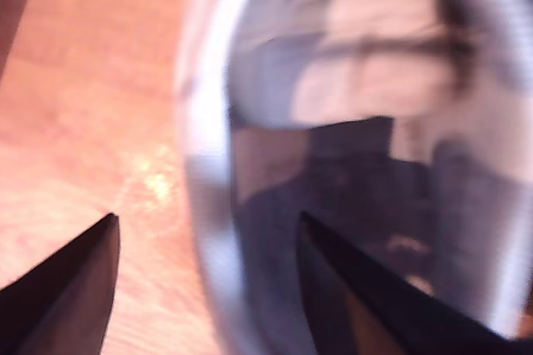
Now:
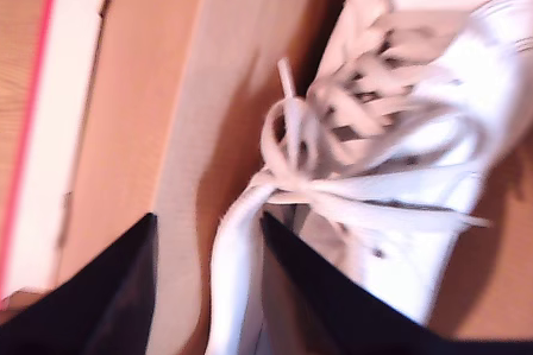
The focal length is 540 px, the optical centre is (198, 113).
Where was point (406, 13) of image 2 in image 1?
out of view
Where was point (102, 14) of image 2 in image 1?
out of view
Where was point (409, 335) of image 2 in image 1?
on the gripper
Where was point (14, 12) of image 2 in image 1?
out of view
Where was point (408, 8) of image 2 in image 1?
out of view
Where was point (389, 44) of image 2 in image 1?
out of view
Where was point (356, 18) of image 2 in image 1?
out of view
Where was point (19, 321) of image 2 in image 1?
on the gripper
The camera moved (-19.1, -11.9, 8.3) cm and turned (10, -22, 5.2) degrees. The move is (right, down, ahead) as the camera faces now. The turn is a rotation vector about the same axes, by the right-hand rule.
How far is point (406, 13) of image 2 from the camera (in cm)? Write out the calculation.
Match in image 1: out of view, so can't triangulate
Depth ≈ 22.5 cm
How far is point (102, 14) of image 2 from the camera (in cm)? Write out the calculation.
Match in image 1: out of view, so can't triangulate
Depth ≈ 39.0 cm
